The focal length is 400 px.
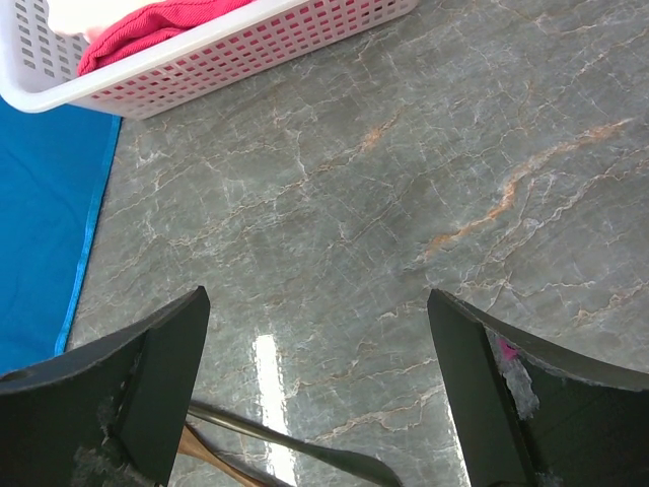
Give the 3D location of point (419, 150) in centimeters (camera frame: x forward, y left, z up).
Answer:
(31.1, -7.6, 7.4)

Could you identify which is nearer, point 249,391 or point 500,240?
point 500,240

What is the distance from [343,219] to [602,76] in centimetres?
21.9

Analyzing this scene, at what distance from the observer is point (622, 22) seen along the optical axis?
292 mm

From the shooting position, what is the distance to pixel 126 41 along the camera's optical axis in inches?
11.30

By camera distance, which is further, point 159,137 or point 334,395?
point 159,137

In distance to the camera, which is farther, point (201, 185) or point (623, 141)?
point (201, 185)

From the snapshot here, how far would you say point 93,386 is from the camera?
7.6 cm

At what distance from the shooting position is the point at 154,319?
113mm

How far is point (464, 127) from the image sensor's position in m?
0.31

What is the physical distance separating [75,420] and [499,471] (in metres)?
0.09

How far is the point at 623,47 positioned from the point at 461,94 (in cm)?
11.7

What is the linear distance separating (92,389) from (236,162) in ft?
0.94

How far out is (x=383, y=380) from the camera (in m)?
0.29

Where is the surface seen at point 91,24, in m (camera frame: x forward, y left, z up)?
(0.289, 0.170, 0.162)

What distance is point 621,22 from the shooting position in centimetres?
29.2

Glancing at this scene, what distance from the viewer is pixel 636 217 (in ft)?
0.89

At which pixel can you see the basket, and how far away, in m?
[203, 61], 0.289 m
